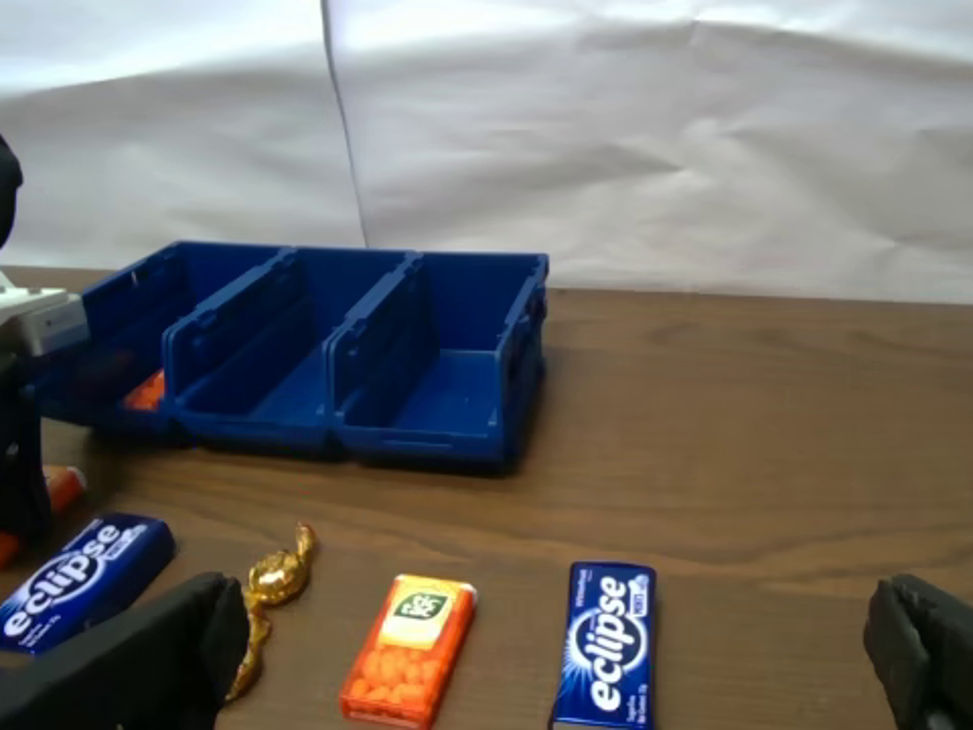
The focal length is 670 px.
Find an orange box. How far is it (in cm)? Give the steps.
Location: (400, 672)
Edges: (370, 636), (453, 667)
Span in pixels = √((453 − 370)² + (667 − 636)²) = 89 px
Physical span ≈ 3.8 cm
Distance = focal length × physical span ÷ span in pixels = 670 × 3.8 ÷ 89 = 28.6 cm
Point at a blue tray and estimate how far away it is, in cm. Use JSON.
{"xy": [333, 351], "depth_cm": 36.7}
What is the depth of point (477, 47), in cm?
53.0
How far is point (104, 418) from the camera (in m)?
0.403
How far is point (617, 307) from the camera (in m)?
0.595
